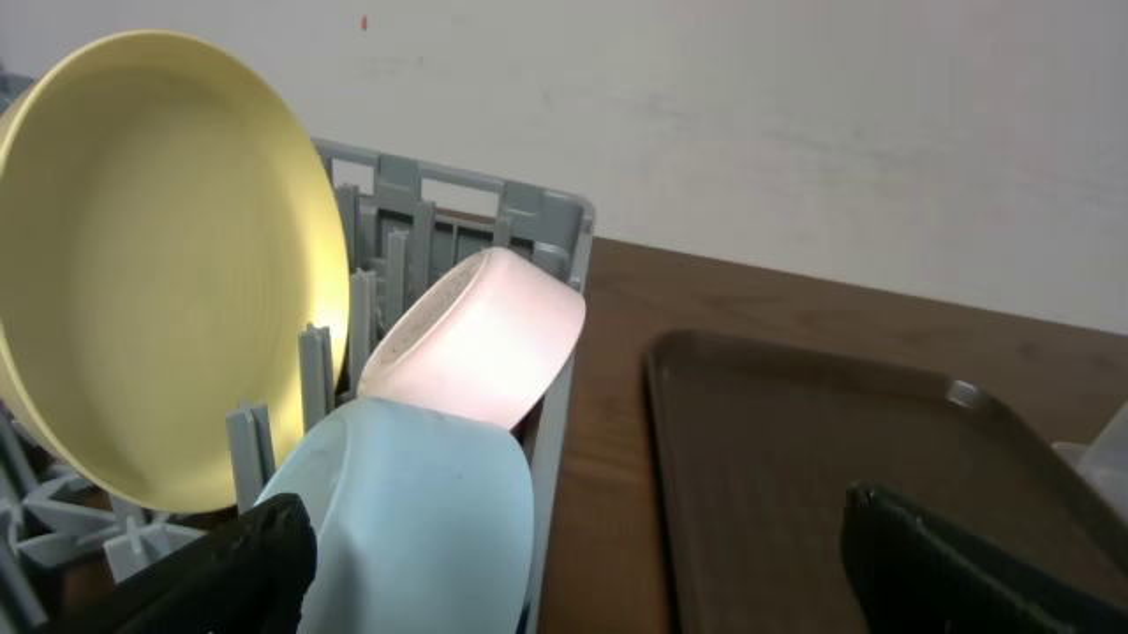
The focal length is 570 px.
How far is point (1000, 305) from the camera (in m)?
0.651
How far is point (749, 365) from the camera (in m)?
0.454
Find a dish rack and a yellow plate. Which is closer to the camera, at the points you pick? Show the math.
Dish rack: pixel (550, 217), depth ~ 43.3 cm
Yellow plate: pixel (173, 261), depth ~ 23.8 cm
Comparison: 23.8 < 43.3
Closer: yellow plate
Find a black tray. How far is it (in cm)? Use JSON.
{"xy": [785, 421], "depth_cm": 40.5}
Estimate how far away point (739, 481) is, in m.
0.347
